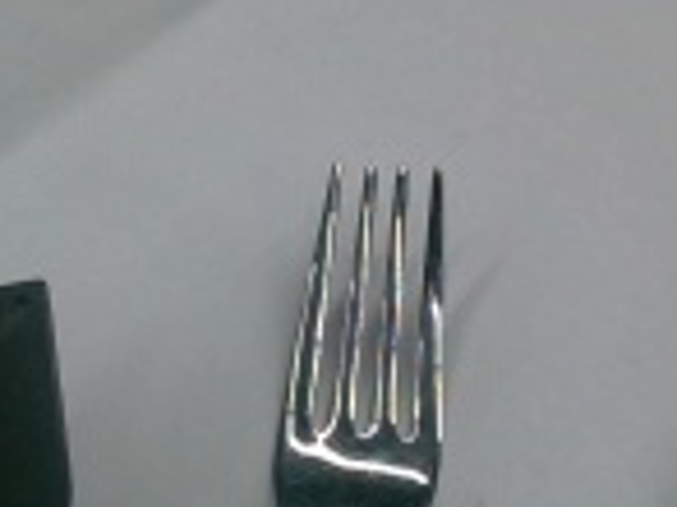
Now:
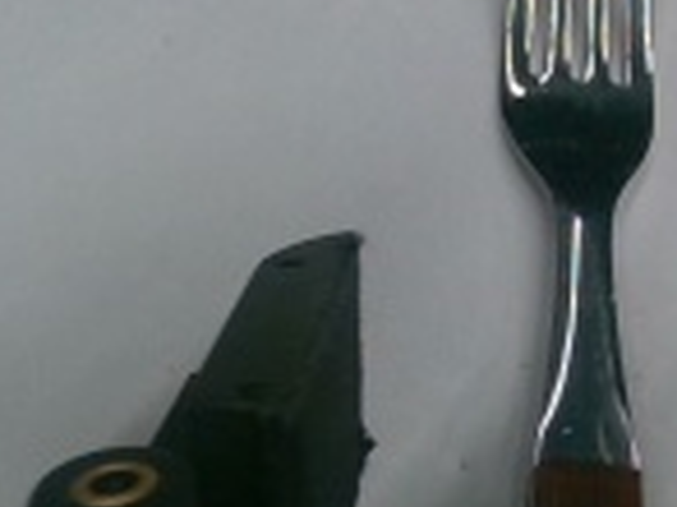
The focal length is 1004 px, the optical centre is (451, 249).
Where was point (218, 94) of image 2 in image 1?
out of view
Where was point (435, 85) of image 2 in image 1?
[208, 440]
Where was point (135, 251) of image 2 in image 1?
out of view
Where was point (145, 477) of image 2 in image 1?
on the gripper
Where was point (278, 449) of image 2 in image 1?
on the gripper
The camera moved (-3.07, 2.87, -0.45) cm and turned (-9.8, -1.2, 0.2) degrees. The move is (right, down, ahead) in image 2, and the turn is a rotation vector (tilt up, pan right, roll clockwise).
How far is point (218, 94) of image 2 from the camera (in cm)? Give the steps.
In image 1: out of view, so can't triangulate
Depth ≈ 15.5 cm
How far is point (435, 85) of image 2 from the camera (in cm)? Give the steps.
In image 1: (208, 440)
Lens distortion: small
With the camera's turn undone = (208, 440) rotated by (9.8, 1.2, -0.2) degrees = (235, 266)
Shift in x = 235 − 435 = -200 px
Pixels from centre = 235 − 451 = -216 px
Depth = (focal length × move right − pixels from centre × move ahead) ÷ shift = (1004 × (-3.07) − (-216) × (-0.45)) ÷ (-200) = (-3082.28 − 97.2) ÷ (-200) = -3179.48 ÷ (-200) = 15.9 cm
